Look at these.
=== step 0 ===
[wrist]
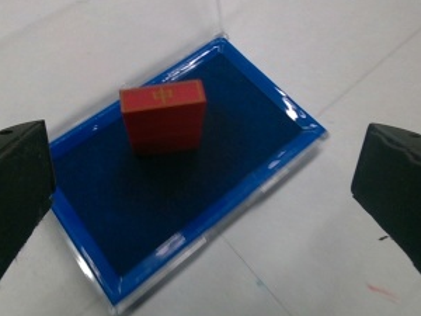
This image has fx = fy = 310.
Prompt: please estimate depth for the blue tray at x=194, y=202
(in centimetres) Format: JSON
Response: {"result_cm": 14.3}

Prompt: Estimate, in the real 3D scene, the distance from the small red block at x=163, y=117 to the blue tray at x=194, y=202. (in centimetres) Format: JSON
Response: {"result_cm": 4.5}

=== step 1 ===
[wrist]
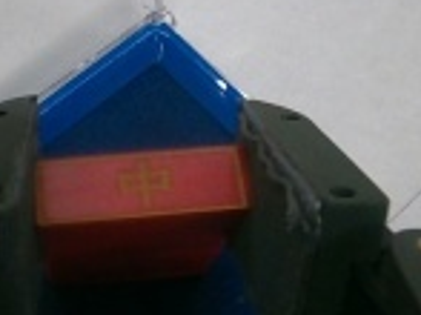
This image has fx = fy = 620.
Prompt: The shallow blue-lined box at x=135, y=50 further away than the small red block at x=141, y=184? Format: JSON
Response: {"result": true}

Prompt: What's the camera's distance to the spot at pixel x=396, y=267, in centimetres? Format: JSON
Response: {"result_cm": 8.0}

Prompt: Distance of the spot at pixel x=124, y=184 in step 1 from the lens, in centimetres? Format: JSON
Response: {"result_cm": 10.1}

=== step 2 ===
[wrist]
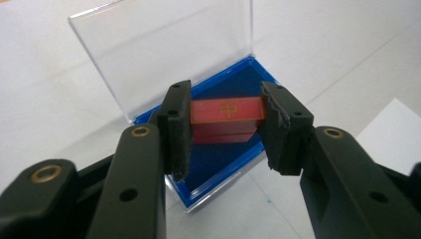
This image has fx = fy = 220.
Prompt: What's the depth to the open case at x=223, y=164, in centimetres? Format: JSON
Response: {"result_cm": 16.8}

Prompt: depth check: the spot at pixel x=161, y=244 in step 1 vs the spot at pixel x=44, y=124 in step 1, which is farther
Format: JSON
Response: {"result": "spot at pixel x=44, y=124 in step 1"}

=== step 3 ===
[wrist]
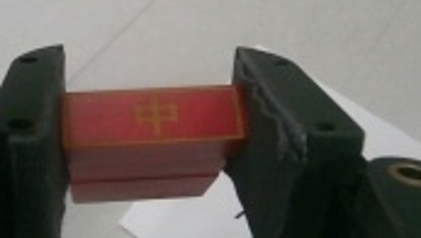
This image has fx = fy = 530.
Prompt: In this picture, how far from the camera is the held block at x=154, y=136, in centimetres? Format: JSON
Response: {"result_cm": 10.0}

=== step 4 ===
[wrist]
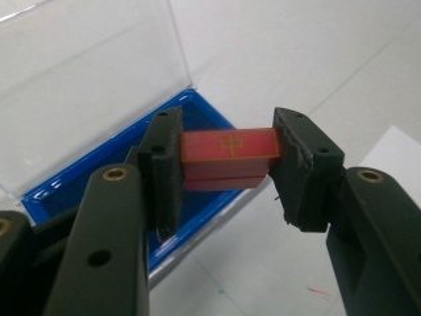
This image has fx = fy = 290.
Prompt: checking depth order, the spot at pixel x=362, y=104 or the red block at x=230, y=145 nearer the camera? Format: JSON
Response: {"result": "red block at x=230, y=145"}

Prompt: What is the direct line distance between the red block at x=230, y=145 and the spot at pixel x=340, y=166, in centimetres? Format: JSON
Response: {"result_cm": 3.7}

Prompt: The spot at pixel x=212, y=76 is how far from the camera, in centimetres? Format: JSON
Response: {"result_cm": 23.8}

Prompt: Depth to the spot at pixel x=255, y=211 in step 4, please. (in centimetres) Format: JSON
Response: {"result_cm": 18.7}

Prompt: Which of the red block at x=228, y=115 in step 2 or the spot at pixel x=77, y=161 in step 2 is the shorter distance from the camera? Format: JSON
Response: {"result": "red block at x=228, y=115 in step 2"}

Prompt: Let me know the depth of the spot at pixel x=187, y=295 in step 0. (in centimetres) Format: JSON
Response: {"result_cm": 14.0}

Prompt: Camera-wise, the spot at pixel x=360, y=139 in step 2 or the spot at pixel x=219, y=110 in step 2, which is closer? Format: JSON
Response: {"result": "spot at pixel x=219, y=110 in step 2"}

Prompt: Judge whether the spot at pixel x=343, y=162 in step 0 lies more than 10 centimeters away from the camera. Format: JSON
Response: {"result": true}

